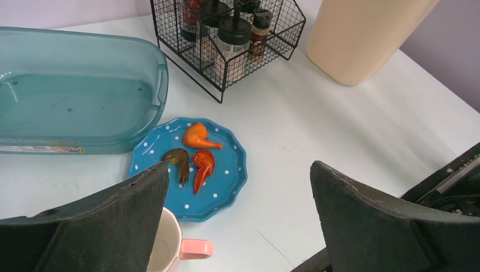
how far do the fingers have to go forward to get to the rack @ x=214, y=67 14.3 in
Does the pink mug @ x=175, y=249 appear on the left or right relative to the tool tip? Left
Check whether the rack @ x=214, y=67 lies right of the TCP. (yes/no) No
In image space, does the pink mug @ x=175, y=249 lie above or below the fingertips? Below
